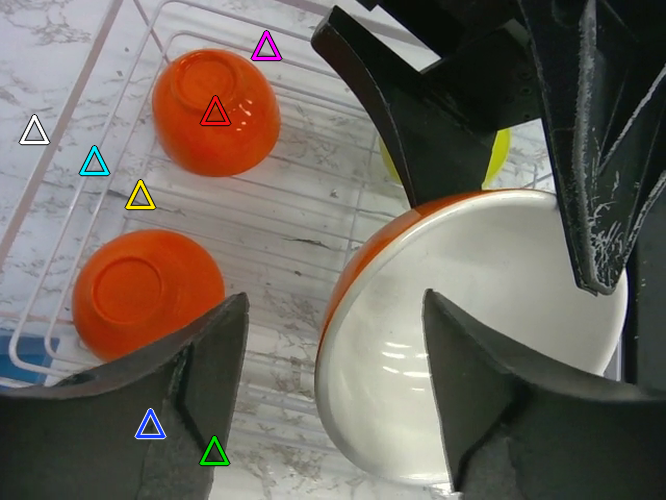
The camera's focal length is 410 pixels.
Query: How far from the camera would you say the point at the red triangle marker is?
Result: 30.8 centimeters.
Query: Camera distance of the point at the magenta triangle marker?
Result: 42.3 centimeters.
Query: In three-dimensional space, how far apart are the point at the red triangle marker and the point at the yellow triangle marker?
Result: 11.7 centimeters.
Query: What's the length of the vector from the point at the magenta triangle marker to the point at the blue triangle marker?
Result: 43.0 centimeters.
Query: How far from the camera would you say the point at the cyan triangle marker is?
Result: 36.3 centimeters.
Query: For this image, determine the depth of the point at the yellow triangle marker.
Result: 36.5 centimeters.
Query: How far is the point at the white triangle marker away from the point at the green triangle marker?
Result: 38.7 centimeters.
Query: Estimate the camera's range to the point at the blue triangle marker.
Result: 7.3 centimeters.
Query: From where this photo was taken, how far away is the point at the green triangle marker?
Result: 10.9 centimeters.
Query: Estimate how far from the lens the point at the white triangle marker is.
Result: 36.3 centimeters.
